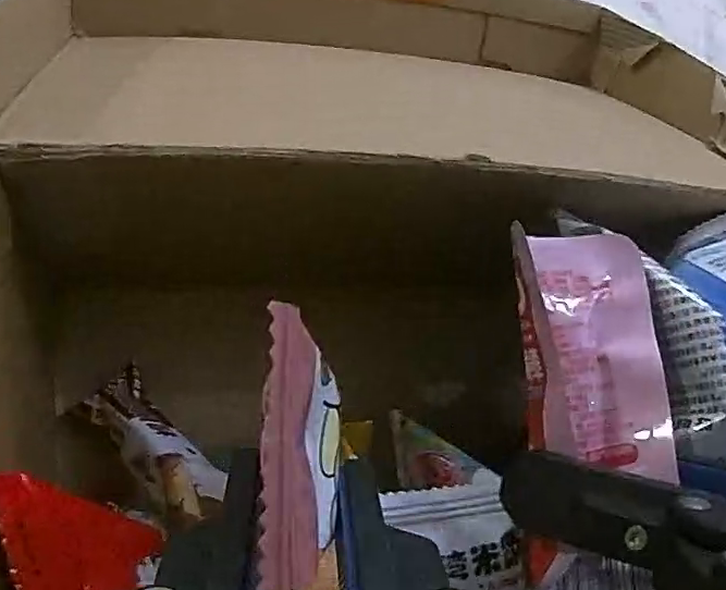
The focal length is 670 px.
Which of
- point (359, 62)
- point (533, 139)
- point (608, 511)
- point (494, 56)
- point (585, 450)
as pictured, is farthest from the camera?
point (494, 56)

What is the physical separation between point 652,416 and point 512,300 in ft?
0.413

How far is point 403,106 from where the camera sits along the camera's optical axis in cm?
21.0

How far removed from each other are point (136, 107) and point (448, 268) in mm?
125

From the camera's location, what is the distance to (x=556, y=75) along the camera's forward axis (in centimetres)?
35.2

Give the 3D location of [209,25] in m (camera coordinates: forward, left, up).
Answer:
(0.292, 0.070, 0.127)

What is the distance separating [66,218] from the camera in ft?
0.552

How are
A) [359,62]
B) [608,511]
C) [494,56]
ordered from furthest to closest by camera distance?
[494,56] → [359,62] → [608,511]

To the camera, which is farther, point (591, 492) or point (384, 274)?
point (384, 274)

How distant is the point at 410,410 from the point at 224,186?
0.122 meters

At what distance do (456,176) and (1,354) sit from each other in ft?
0.403

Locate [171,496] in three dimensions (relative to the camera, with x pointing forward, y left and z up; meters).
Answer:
(0.173, 0.052, -0.056)

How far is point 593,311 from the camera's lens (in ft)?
0.544

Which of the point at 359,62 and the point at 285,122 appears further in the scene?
the point at 359,62

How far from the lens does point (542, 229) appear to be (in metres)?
0.210

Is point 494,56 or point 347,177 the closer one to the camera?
point 347,177

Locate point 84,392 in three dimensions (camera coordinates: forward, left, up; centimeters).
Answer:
(21.9, 9.7, -3.4)

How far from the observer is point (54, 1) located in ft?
0.737

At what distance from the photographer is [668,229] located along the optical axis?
216 millimetres

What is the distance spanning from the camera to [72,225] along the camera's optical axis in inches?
6.77

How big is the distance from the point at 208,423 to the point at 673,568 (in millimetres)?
167

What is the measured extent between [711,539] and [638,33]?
11.68 inches

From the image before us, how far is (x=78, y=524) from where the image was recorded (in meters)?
0.137
